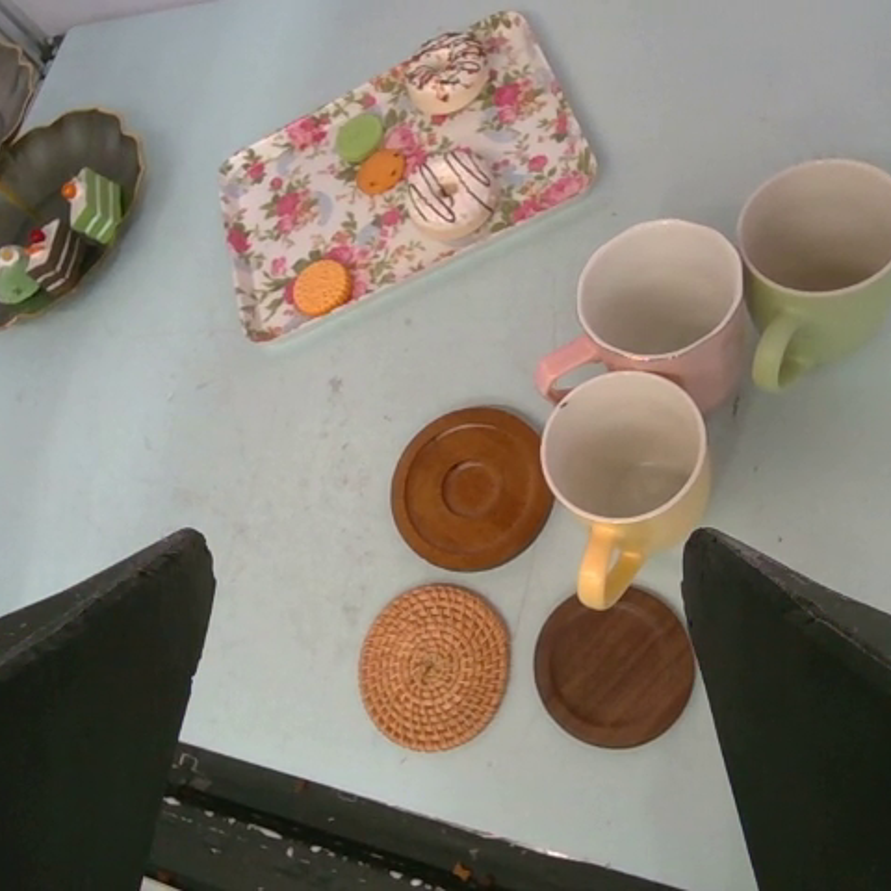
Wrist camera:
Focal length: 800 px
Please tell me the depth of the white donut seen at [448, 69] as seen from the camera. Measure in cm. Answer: Maybe 62.9 centimetres.
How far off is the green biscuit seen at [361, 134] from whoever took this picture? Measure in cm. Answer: Somewhere near 67.4 centimetres.
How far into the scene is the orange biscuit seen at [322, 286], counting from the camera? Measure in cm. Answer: About 62.2 centimetres from the camera.
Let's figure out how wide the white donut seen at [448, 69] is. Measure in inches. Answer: It measures about 2.7 inches.
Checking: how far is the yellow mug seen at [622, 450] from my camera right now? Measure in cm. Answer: I'd say 44.8 centimetres.
